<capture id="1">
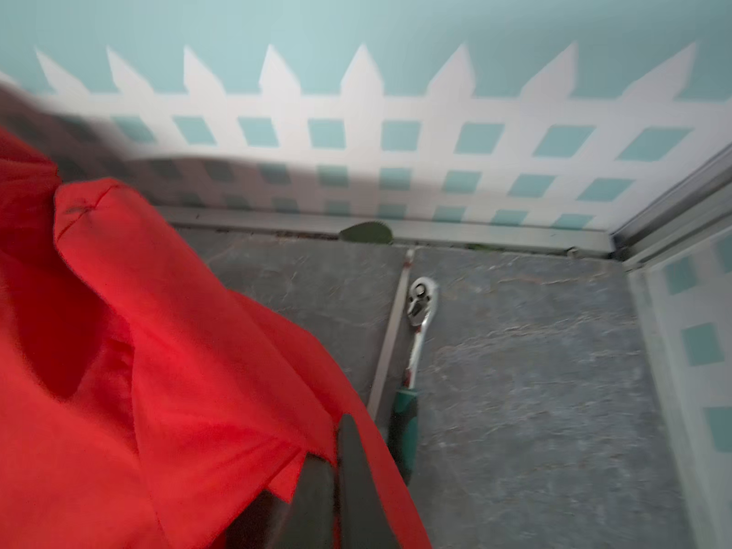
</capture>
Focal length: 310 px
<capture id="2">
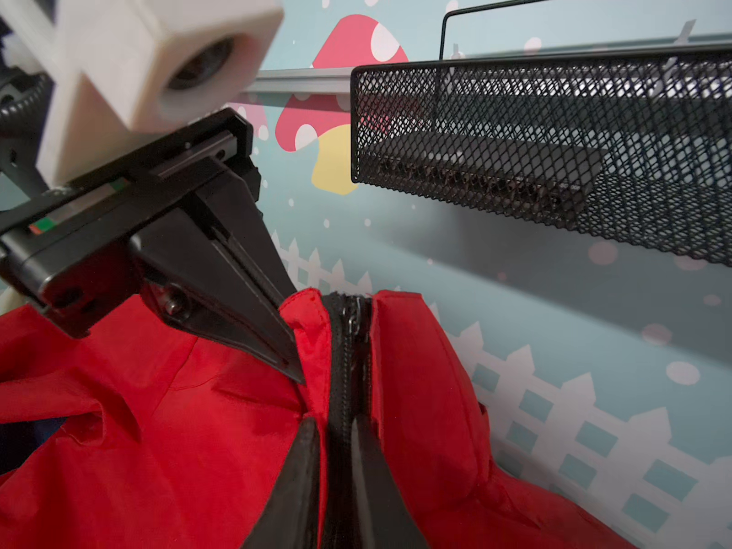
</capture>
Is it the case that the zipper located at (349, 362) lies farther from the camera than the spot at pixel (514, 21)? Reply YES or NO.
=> NO
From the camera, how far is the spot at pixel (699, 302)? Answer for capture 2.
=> Close to 30.0 cm.
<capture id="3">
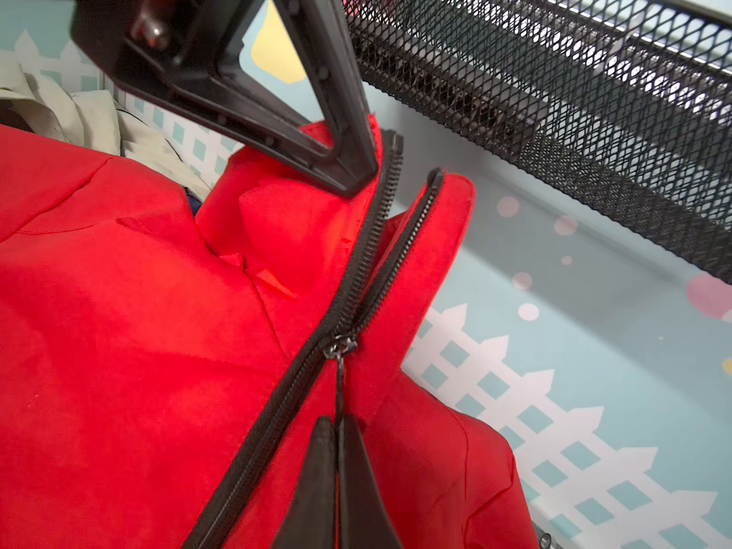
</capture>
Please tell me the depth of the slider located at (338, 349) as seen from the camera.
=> 9.6 cm from the camera.
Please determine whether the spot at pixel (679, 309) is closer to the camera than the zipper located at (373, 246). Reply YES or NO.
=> NO
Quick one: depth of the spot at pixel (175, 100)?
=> Roughly 8.5 cm from the viewpoint.
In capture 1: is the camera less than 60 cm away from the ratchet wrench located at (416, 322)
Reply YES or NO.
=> YES
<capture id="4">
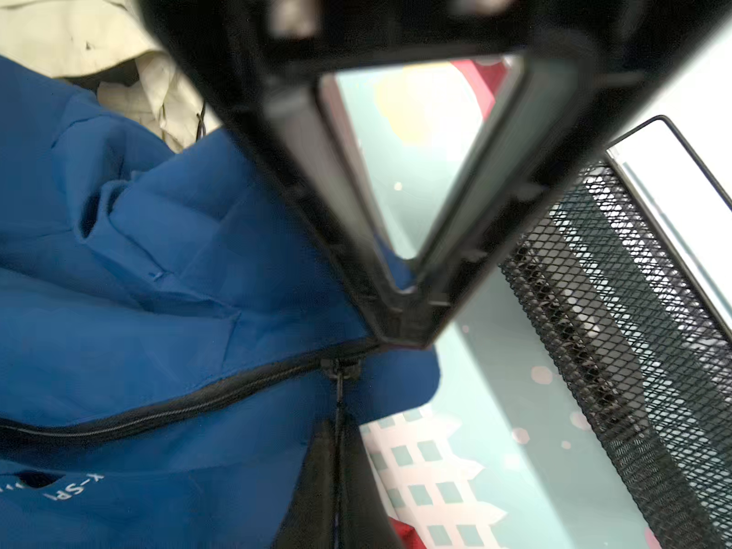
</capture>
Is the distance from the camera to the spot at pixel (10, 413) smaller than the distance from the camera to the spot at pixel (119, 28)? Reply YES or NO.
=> YES
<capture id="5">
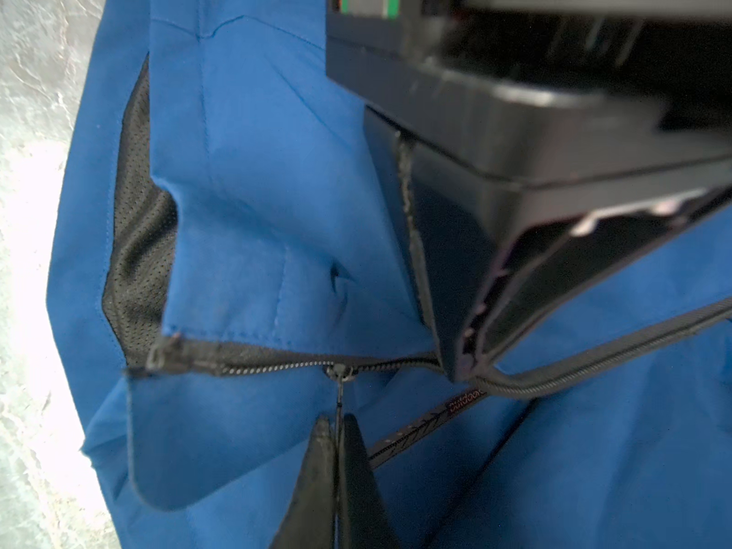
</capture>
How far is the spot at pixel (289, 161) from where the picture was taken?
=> It's about 13.1 cm away.
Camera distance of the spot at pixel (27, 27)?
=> About 12.4 cm from the camera.
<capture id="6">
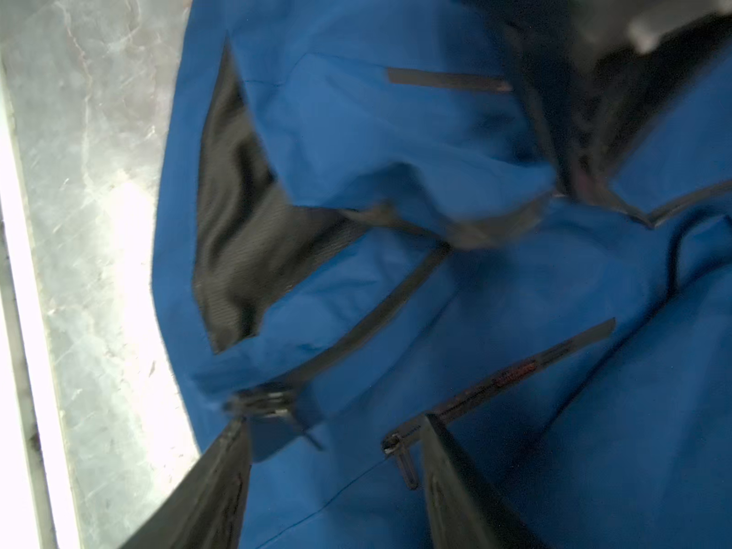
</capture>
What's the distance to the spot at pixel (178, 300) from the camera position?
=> The depth is 16.2 cm.
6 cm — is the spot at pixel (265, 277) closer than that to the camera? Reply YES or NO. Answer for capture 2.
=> NO
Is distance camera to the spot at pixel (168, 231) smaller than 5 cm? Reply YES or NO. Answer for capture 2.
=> NO
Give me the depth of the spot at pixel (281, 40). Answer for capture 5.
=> I'd say 13.9 cm.
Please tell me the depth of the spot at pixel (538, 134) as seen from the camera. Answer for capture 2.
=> Around 18.3 cm.
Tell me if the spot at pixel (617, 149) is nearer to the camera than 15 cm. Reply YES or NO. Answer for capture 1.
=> NO
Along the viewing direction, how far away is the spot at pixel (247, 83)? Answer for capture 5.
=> Around 13.5 cm.
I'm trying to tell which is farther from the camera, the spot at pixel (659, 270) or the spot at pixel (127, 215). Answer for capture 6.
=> The spot at pixel (659, 270) is the more distant one.
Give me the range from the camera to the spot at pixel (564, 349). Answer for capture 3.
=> About 38.6 cm from the camera.
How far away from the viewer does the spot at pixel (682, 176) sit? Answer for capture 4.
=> Approximately 33.1 cm.
